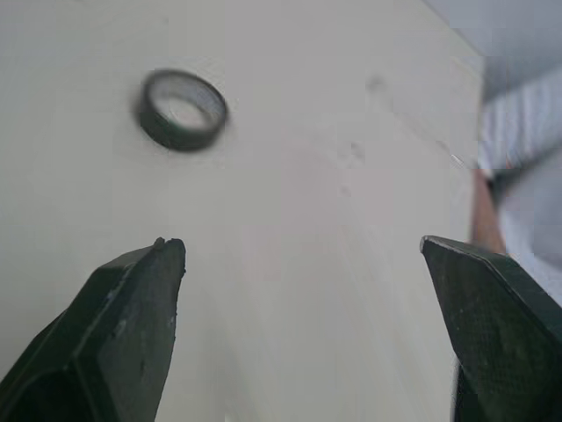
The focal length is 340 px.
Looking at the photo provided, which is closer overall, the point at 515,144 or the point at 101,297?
the point at 101,297

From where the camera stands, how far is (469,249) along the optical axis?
81mm

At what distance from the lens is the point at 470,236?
31.6cm

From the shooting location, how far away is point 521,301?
0.06 metres

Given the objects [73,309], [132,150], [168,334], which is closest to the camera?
[73,309]

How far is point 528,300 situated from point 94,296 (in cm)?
7.6

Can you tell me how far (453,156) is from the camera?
383 millimetres

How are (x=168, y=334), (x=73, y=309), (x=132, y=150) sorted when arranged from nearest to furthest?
(x=73, y=309)
(x=168, y=334)
(x=132, y=150)

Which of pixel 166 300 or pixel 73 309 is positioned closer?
pixel 73 309

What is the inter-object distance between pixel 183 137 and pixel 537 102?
562mm

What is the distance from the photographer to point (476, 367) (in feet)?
0.24

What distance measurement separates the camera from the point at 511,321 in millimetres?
62

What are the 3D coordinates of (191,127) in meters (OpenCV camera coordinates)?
(-0.055, -0.050, 0.213)

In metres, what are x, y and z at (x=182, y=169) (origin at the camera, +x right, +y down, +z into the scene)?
(-0.057, -0.023, 0.199)

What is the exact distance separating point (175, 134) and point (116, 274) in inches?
5.72

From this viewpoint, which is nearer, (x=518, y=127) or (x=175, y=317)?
(x=175, y=317)

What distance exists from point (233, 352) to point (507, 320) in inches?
4.21

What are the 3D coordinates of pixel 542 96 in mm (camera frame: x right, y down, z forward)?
(397, -170, 520)

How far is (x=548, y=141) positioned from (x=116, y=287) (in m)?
0.63

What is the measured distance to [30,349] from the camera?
56 mm

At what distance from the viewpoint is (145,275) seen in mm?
71

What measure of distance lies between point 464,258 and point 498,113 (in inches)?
22.70

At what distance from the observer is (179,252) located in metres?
0.10
